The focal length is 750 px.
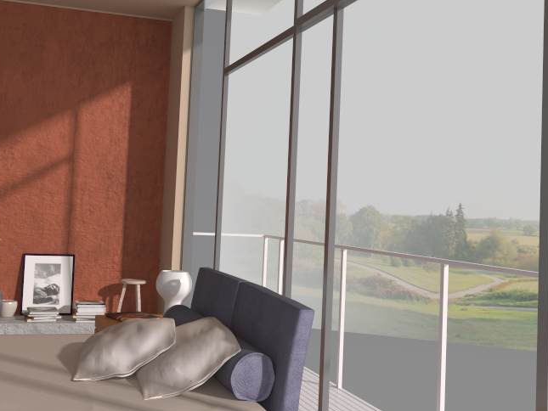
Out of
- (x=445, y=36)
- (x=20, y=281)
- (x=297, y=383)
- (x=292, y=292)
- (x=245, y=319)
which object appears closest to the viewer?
(x=297, y=383)

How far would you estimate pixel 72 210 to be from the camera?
23.3 ft

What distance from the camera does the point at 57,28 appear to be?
277 inches

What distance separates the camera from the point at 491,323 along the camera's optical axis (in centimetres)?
2213

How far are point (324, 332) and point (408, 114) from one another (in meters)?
19.9

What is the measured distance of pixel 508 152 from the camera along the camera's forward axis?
22.0 metres

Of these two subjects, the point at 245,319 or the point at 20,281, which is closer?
the point at 245,319

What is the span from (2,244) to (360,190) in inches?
688

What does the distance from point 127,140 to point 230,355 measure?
4559mm

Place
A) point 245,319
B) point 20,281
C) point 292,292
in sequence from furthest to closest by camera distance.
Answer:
1. point 292,292
2. point 20,281
3. point 245,319

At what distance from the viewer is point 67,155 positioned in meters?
7.07

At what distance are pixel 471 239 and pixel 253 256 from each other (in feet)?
22.9

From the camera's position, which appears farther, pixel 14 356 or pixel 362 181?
pixel 362 181

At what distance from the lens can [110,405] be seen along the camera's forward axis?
2.82 m

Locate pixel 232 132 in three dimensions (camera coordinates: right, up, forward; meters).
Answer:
(-1.39, 2.44, 25.14)

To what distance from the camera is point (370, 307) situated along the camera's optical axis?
23388 mm

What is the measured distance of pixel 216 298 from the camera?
402 cm

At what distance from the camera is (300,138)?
957 inches

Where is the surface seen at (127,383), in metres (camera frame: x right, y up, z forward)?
(-0.61, -0.74, 3.17)

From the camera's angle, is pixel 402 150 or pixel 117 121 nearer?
pixel 117 121

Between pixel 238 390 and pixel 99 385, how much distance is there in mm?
594

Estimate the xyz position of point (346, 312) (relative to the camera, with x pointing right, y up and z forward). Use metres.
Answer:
(2.24, -3.33, 23.65)

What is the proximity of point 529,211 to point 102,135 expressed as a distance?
17.2m
